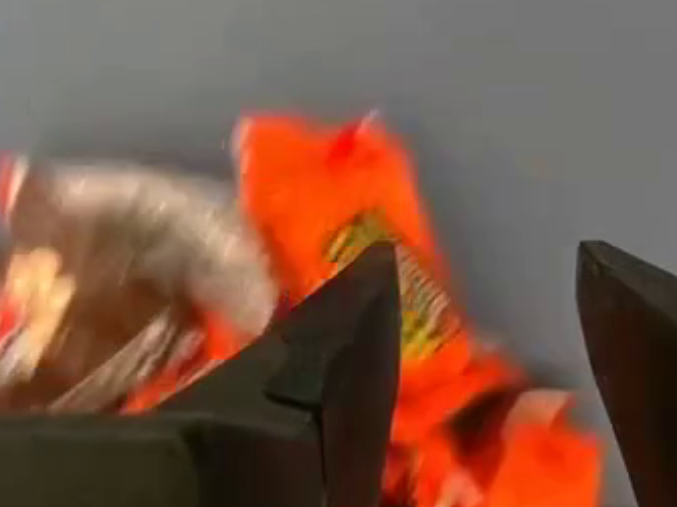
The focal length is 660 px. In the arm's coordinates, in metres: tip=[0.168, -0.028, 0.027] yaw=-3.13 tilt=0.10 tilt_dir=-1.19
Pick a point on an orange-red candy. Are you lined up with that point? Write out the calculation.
Orange-red candy: at (348, 209)
Spot straight below the gripper: (476, 209)
Offset right in the image ≈ -0.026 m
Offset up in the image ≈ 0.006 m
Image right, in the arm's axes = (cos(yaw), sin(yaw)) = (cos(-3.13), sin(-3.13)) = (-1.000, -0.012)
Image up, in the arm's axes = (-sin(yaw), cos(yaw)) = (0.012, -1.000)
Move = offset right × image right + offset up × image up = -0.026 × (-1.000, -0.012) + 0.006 × (0.012, -1.000) = (0.026, -0.006) m
Goal = tip + move = (0.168, -0.028) + (0.026, -0.006) = (0.194, -0.034) m
Distance to move = √(0.026² + (-0.006)²) = 0.027 m
Lined up (within 0.02 m)? 0.027 ≥ 0.02, so no
